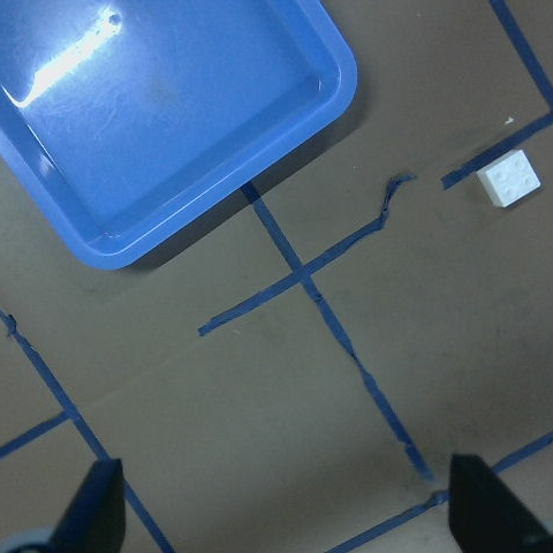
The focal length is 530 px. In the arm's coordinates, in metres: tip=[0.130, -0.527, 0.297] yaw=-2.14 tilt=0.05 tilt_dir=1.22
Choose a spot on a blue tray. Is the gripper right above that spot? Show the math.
Blue tray: pixel (130, 112)
Going straight down, the gripper lands at: (275, 308)
Gap right in the picture ≈ -0.118 m
Gap up in the picture ≈ 0.164 m
Picture right, in the arm's axes = (cos(yaw), sin(yaw)) = (cos(-2.14), sin(-2.14)) = (-0.539, -0.842)
Picture up, in the arm's axes = (-sin(yaw), cos(yaw)) = (0.842, -0.539)
Move = gap right × picture right + gap up × picture up = -0.118 × (-0.539, -0.842) + 0.164 × (0.842, -0.539) = (0.202, 0.011) m
Target = tip + move = (0.130, -0.527) + (0.202, 0.011) = (0.332, -0.516) m
Length of the move = √(0.202² + 0.011²) = 0.202 m
Lined up (within 0.02 m)? 0.202 ≥ 0.02, so no
